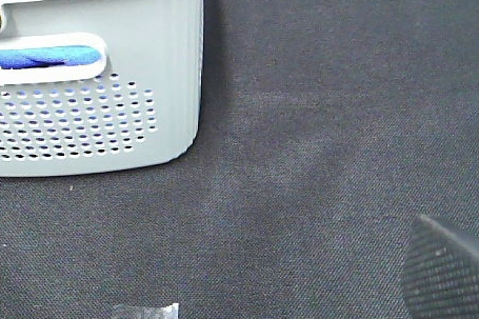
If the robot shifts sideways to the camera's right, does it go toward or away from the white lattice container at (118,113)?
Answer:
away from
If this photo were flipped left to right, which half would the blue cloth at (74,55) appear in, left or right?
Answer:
right
